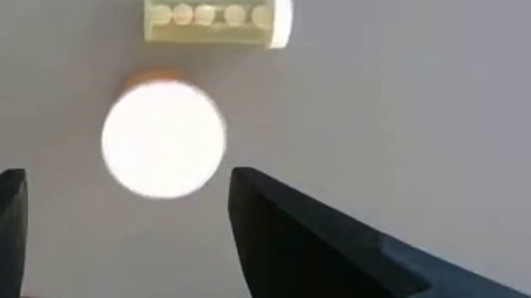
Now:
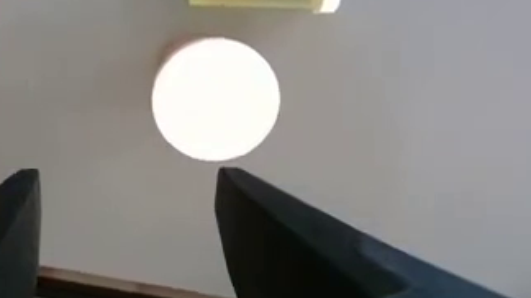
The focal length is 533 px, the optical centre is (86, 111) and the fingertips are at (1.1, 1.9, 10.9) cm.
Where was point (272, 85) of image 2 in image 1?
[217, 127]
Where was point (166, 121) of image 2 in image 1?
[116, 161]
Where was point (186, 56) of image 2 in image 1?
[135, 98]
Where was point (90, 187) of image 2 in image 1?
[51, 217]
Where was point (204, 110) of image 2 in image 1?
[153, 150]
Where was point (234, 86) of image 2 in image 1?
[180, 128]
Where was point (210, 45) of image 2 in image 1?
[159, 88]
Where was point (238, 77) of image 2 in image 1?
[184, 120]
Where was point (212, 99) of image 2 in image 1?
[159, 140]
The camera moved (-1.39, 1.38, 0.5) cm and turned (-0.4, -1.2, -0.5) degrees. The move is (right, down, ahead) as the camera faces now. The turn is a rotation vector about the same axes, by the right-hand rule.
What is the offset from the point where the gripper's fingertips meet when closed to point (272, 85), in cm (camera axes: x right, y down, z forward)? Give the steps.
Same point in image 1: (217, 127)
Lens distortion: small
Without the rotation = (217, 127) rotated by (0.4, 1.2, 0.5) degrees = (229, 125)
Disparity in x = 229 − 272 = -43 px
Pixels from centre = 229 − 86 = 143 px
Depth = (focal length × move right − pixels from centre × move ahead) ÷ disparity = (533 × (-1.39) − 143 × 0.5) ÷ (-43) = (-740.87 − 71.5) ÷ (-43) = -812.37 ÷ (-43) = 18.9 cm
Right of the camera = (x − centre x) × depth ÷ focal length = (272 − 86) × 18.9 ÷ 533 = 6.6 cm
Down from the camera = (y − centre y) × depth ÷ focal length = (85 − 111) × 18.9 ÷ 533 = -0.9 cm
From the fingertips = (right, down, depth) − fingertips = (6.6, -0.9, 18.9) − (1.1, 1.9, 10.9) = (5.5, -2.8, 8.0) cm
Between the fingers? no
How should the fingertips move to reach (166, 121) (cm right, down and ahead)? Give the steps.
Same point in image 1: (116, 161)
Lens distortion: small
Without the rotation = (116, 161) rotated by (0.4, 1.2, 0.5) degrees = (127, 158)
Disparity in x = 127 − 166 = -39 px
Pixels from centre = 127 − 86 = 41 px
Depth = (focal length × move right − pixels from centre × move ahead) ÷ disparity = (533 × (-1.39) − 41 × 0.5) ÷ (-39) = (-740.87 − 20.5) ÷ (-39) = -761.37 ÷ (-39) = 19.5 cm
Right of the camera = (x − centre x) × depth ÷ focal length = (166 − 86) × 19.5 ÷ 533 = 2.9 cm
Down from the camera = (y − centre y) × depth ÷ focal length = (121 − 111) × 19.5 ÷ 533 = 0.4 cm
From the fingertips = (right, down, depth) − fingertips = (2.9, 0.4, 19.5) − (1.1, 1.9, 10.9) = (1.8, -1.5, 8.6) cm
Between the fingers? no
